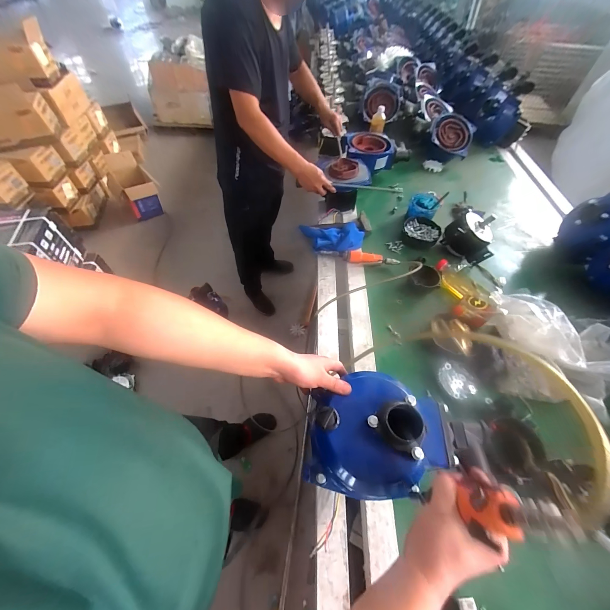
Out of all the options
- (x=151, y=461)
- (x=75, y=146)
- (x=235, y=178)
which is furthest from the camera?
(x=75, y=146)

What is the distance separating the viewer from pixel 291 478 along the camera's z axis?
128.5 cm

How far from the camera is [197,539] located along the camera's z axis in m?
0.28

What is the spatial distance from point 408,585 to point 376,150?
142.2 centimetres

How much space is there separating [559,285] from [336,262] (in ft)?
2.94

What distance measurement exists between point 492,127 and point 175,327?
1783mm

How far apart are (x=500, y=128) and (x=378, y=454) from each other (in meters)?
1.71

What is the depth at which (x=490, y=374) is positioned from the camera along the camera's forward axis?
73.6cm

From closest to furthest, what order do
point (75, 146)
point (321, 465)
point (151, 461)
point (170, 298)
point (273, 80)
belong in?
1. point (151, 461)
2. point (170, 298)
3. point (321, 465)
4. point (273, 80)
5. point (75, 146)

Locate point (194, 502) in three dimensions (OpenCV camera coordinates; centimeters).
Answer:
(-12.2, 21.8, 29.4)

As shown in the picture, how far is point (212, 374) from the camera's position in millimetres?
1320

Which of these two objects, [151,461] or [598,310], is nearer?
[151,461]

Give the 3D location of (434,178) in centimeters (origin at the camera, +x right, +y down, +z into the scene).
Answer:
(67.7, -65.7, 139.3)

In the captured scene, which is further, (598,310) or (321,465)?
(598,310)

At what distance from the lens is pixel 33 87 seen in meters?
1.70

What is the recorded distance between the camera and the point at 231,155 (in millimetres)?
1129

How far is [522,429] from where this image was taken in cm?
62.6

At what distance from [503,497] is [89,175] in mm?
2901

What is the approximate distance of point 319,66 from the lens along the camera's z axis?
2.08 metres

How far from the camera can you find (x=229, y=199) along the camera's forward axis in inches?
49.62

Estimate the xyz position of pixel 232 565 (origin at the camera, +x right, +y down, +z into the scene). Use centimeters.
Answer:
(-26.7, 96.4, 98.8)

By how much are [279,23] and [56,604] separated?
1.35 metres

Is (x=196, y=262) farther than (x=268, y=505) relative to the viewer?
Yes
